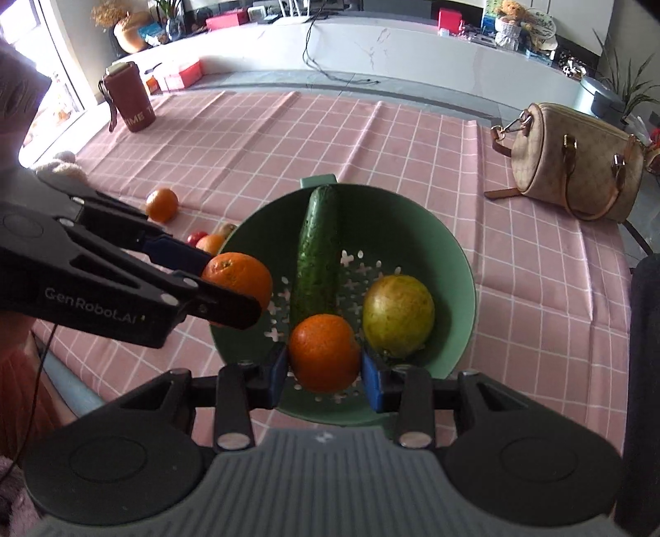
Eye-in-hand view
Give me the range from the camera to the dark red cylindrical flask at (130, 96). Measure in cm. Digits only. 45.7
Estimate the extra distance from the camera to the spot at pixel (507, 88) compared with the spot at pixel (507, 202). Measure in cm. Digits only. 80.9
Distance, the spot at pixel (394, 284) to the dark red cylindrical flask at (130, 96) in cm? Digits only. 62.8
Need to know the nearer one: the spot at pixel (430, 100) or the spot at pixel (394, 284). spot at pixel (394, 284)
Find the depth of the spot at pixel (443, 107). Measure in cm. Digits only. 119.8
Depth to the spot at pixel (165, 280), please. Measure in cm. Digits only. 10.3
